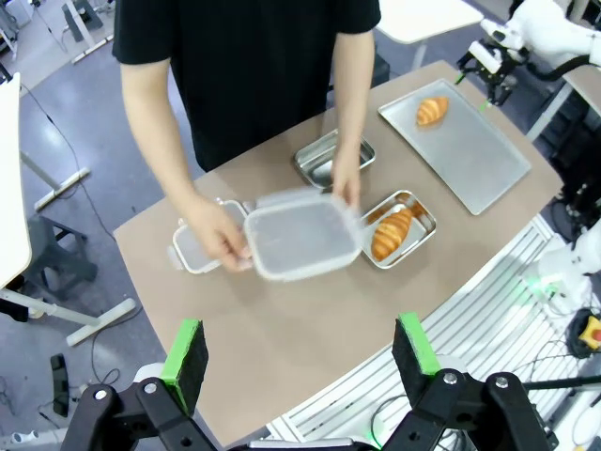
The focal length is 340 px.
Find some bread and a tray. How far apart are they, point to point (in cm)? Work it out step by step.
Bread: at (391, 232), depth ≈ 74.1 cm
Tray: at (423, 229), depth ≈ 78.7 cm
Offset across the image ≈ 9.4 cm
Depth offset = 78.7 − 74.1 = 4.6 cm
Total distance = √(offset across the image² + depth offset²) = √(9.4² + 4.6²) = 10.5 cm
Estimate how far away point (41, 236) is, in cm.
126.9
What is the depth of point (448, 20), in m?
1.149
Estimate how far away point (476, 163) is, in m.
0.866
